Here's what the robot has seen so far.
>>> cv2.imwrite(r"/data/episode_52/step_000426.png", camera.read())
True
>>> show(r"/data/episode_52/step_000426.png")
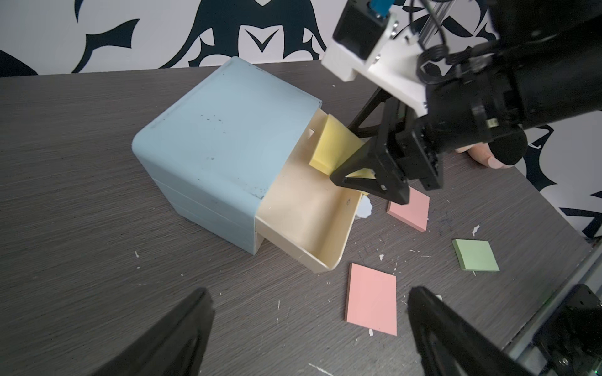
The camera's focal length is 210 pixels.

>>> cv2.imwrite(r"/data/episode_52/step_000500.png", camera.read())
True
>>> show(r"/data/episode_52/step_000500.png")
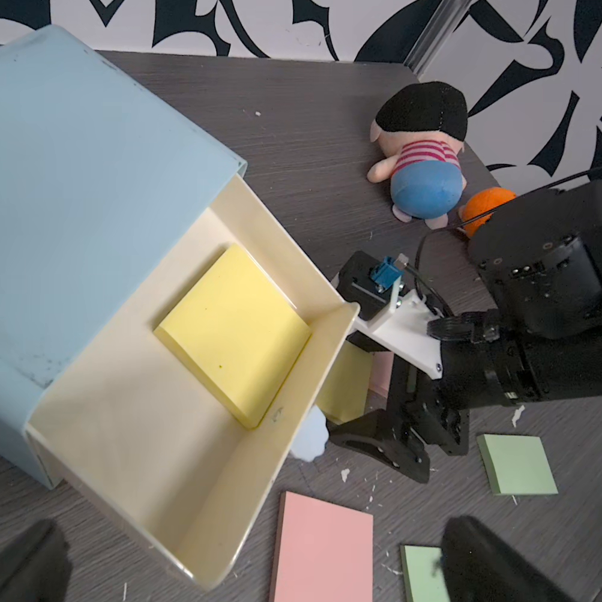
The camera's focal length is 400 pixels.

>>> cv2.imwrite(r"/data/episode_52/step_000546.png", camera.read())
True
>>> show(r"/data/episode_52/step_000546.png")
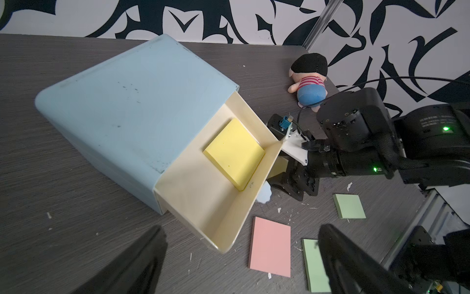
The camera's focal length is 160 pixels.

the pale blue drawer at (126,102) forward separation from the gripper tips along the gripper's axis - 10 centimetres
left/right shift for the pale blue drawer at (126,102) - left: 11 centimetres
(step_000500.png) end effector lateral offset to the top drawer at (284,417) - right: 2 centimetres
